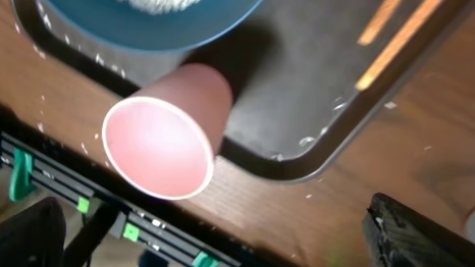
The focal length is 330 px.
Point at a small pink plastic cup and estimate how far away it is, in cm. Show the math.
Pixel: (163, 124)
Opposite edges: (148, 85), (205, 186)
Span in pixels = sqrt((205 - 148)**2 + (186 - 85)**2) = 116 px
True span ~ 7.2 cm
Depth = focal length * true span / span in pixels = 330 * 7.2 / 116 = 20.5 cm
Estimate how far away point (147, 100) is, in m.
0.19
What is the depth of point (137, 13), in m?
0.25
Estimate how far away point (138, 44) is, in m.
0.23
